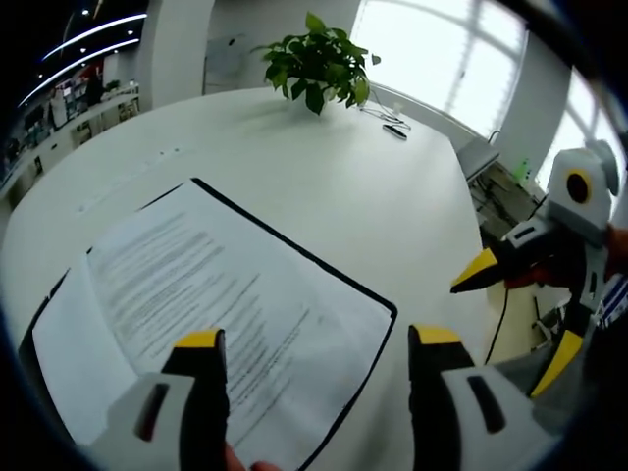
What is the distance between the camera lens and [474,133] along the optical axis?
145.6cm

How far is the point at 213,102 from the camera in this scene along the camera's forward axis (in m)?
0.625

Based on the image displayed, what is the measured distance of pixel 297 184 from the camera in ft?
0.983

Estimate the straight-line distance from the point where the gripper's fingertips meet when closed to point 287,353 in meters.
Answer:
0.041

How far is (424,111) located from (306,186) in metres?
2.068

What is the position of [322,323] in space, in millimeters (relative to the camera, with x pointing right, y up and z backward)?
(5, -69, -154)

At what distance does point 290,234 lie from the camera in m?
0.230

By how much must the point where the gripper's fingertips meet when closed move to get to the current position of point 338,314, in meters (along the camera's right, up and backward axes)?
(0.014, -0.006, -0.046)

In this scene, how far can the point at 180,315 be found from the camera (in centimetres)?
13.1

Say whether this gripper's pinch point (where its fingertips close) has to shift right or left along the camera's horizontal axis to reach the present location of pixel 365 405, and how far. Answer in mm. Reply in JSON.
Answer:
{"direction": "right", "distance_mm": 35}

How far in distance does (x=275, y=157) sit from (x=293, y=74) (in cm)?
37.4

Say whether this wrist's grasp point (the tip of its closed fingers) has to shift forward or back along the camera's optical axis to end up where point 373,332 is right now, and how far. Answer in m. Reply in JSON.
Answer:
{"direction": "forward", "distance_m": 0.038}

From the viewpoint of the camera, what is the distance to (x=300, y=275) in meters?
0.182

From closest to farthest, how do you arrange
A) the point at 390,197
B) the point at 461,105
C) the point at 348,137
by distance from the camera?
1. the point at 390,197
2. the point at 348,137
3. the point at 461,105

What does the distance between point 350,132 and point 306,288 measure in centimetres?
52.2

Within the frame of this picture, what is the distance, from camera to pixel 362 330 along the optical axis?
0.506 feet

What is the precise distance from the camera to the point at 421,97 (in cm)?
156.8

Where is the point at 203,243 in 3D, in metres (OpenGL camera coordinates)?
(-0.112, -0.008, -0.184)

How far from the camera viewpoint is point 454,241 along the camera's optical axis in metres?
0.292

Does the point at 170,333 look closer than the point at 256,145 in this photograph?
Yes

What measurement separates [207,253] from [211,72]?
3.578m

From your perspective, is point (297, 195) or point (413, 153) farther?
point (413, 153)

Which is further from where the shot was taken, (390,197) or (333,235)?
(390,197)

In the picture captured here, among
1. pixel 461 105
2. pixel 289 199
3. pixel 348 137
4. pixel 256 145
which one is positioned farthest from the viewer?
pixel 461 105

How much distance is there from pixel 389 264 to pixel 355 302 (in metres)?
0.080

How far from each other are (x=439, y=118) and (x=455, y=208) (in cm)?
186.6

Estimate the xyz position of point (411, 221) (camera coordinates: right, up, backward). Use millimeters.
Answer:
(149, 22, -299)
